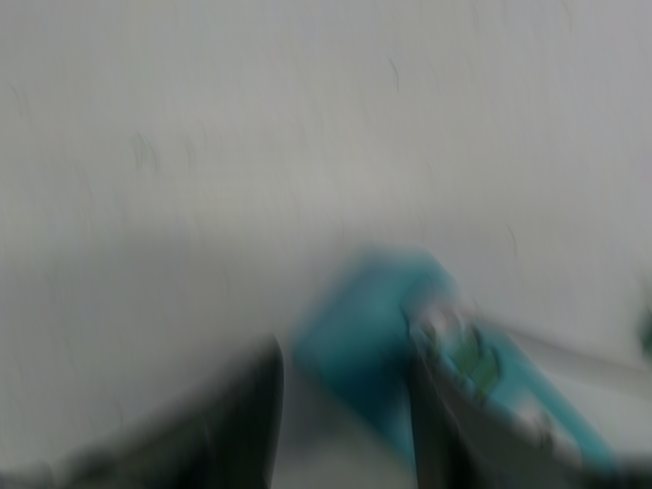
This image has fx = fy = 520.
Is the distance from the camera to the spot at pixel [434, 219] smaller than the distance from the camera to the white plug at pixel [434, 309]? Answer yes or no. no
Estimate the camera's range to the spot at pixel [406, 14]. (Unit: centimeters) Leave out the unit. 18.1
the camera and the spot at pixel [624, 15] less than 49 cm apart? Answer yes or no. yes
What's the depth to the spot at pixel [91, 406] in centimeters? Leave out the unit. 15.4
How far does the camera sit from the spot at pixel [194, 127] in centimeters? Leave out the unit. 16.2
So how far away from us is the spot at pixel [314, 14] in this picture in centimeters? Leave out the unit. 17.2
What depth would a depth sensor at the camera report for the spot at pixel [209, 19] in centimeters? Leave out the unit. 16.3
